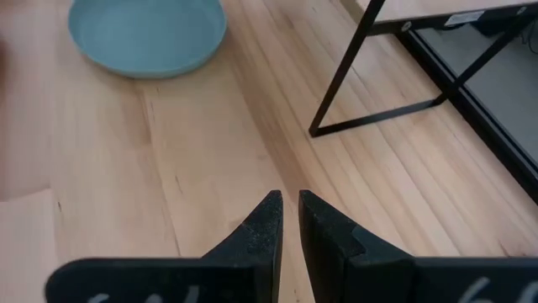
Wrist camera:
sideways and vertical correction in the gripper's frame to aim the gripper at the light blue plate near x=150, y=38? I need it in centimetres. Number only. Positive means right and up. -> (-16, 7)
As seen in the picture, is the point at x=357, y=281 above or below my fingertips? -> below
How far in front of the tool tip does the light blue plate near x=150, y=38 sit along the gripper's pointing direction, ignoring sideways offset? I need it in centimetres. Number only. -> 27
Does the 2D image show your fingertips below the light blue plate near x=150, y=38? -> yes
